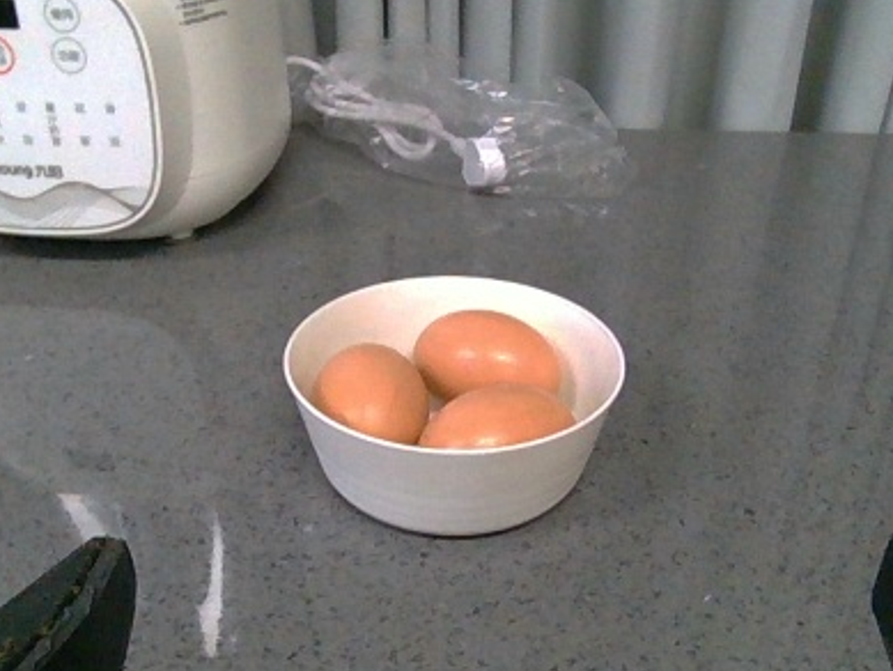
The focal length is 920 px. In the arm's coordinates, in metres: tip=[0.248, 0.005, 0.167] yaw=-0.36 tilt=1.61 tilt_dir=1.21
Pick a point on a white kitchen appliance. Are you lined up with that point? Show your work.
White kitchen appliance: pixel (67, 19)
Spot straight below the gripper: below the picture
Offset right in the picture ≈ -0.170 m
Offset up in the picture ≈ 0.370 m
Picture right, in the arm's axes = (cos(yaw), sin(yaw)) = (cos(-0.36), sin(-0.36)) = (0.936, -0.352)
Picture up, in the arm's axes = (-sin(yaw), cos(yaw)) = (0.352, 0.936)
Move = offset right × picture right + offset up × picture up = -0.170 × (0.936, -0.352) + 0.370 × (0.352, 0.936) = (-0.029, 0.406) m
Goal = tip + move = (0.248, 0.005) + (-0.029, 0.406) = (0.219, 0.411) m
Distance to move = √((-0.029)² + 0.406²) = 0.407 m
Lined up (within 0.02 m)? 0.407 ≥ 0.02, so no
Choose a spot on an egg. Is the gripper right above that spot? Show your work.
Egg: pixel (368, 387)
Spot straight below the gripper: below the picture
Offset right in the picture ≈ -0.026 m
Offset up in the picture ≈ 0.195 m
Picture right, in the arm's axes = (cos(yaw), sin(yaw)) = (cos(-0.36), sin(-0.36)) = (0.936, -0.352)
Picture up, in the arm's axes = (-sin(yaw), cos(yaw)) = (0.352, 0.936)
Move = offset right × picture right + offset up × picture up = -0.026 × (0.936, -0.352) + 0.195 × (0.352, 0.936) = (0.044, 0.192) m
Goal = tip + move = (0.248, 0.005) + (0.044, 0.192) = (0.292, 0.197) m
Distance to move = √(0.044² + 0.192²) = 0.197 m
Lined up (within 0.02 m)? 0.197 ≥ 0.02, so no
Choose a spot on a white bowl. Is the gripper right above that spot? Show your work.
White bowl: pixel (423, 490)
Spot straight below the gripper: below the picture
Offset right in the picture ≈ -0.008 m
Offset up in the picture ≈ 0.156 m
Picture right, in the arm's axes = (cos(yaw), sin(yaw)) = (cos(-0.36), sin(-0.36)) = (0.936, -0.352)
Picture up, in the arm's axes = (-sin(yaw), cos(yaw)) = (0.352, 0.936)
Move = offset right × picture right + offset up × picture up = -0.008 × (0.936, -0.352) + 0.156 × (0.352, 0.936) = (0.047, 0.149) m
Goal = tip + move = (0.248, 0.005) + (0.047, 0.149) = (0.295, 0.154) m
Distance to move = √(0.047² + 0.149²) = 0.156 m
Lined up (within 0.02 m)? 0.156 ≥ 0.02, so no
